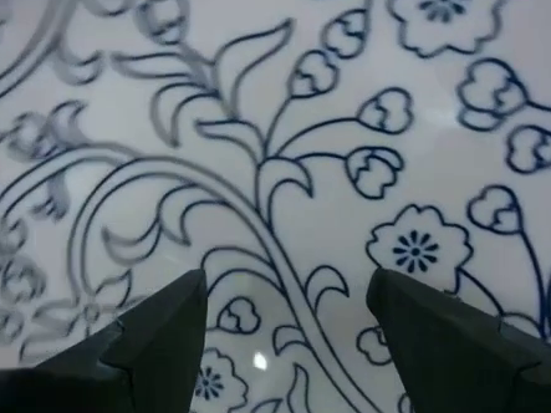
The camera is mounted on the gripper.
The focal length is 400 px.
What's the straight distance from the surface at (536, 290) over to the surface at (185, 219)?
Options: 1 centimeter | 3 centimeters | 5 centimeters | 10 centimeters
10 centimeters
Does the surface at (200, 111) fall at a range of less than 4.9 centimeters from the camera?
Options: No | Yes
No
From the camera's viewpoint, is the surface at (458, 14) closer in than the surface at (88, 174)?
Options: No | Yes
Yes
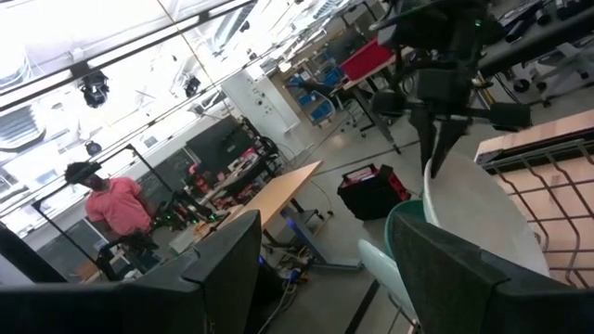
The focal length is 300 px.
What's the straight distance from the surface at (241, 78) over to the surface at (128, 157)?
Options: 225 centimeters | 474 centimeters
225 centimeters
Does the surface at (463, 127) fall at a range of less than 74 centimeters from the camera?
Options: Yes | No
Yes
From the camera's viewpoint, is the surface at (260, 54) closer in than the surface at (454, 27)?
Options: Yes | No
No
